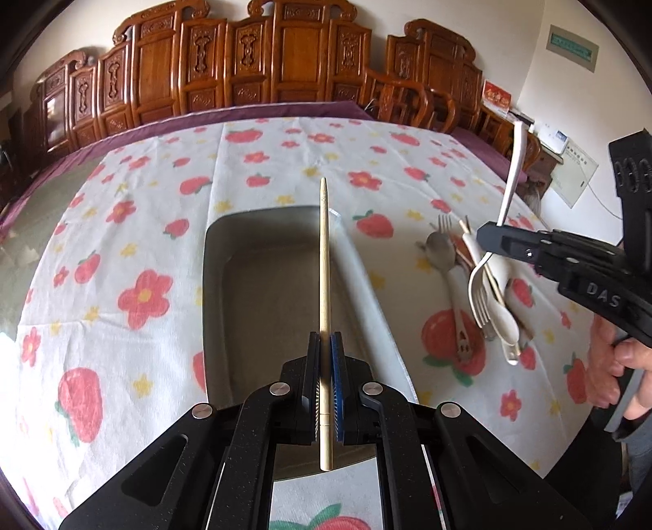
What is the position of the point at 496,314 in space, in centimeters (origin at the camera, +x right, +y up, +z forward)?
(20.3, -4.4, 24.6)

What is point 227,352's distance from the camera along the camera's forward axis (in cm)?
18.8

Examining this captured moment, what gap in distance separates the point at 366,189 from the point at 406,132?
370mm

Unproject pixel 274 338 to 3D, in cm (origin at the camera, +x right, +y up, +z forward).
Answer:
(-4.3, -5.1, 20.4)

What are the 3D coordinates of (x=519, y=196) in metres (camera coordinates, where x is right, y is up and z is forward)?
(1.067, 0.445, 1.017)

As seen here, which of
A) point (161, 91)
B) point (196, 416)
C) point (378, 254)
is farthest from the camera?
point (161, 91)

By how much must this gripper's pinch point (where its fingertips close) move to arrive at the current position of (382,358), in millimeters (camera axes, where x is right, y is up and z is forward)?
(42, -25, 45)

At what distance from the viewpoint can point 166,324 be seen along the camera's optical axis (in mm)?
195

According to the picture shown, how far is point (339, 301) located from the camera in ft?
0.77

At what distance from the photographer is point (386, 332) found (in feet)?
0.54

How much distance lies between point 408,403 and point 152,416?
0.648ft

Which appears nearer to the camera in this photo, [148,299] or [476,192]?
[148,299]

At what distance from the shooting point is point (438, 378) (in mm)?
198

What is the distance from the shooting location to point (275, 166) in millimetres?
369

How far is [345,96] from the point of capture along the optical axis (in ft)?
3.33

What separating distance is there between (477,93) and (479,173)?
1.25 meters

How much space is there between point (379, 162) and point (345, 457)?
448 mm

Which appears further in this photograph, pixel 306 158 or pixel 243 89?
pixel 243 89

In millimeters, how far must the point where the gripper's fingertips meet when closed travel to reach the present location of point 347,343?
84

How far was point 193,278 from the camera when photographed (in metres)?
0.23

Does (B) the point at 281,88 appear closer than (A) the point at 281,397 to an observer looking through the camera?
No

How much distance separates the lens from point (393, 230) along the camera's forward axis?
0.31 meters

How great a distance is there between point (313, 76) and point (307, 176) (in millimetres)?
978

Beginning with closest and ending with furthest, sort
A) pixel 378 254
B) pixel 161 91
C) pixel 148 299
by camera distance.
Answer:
1. pixel 148 299
2. pixel 378 254
3. pixel 161 91

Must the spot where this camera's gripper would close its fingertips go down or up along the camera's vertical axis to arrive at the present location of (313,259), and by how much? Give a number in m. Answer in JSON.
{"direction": "up", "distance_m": 0.053}

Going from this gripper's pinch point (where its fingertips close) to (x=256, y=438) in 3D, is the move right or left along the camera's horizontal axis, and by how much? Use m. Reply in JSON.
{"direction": "left", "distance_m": 0.018}

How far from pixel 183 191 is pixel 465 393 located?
43.0 cm
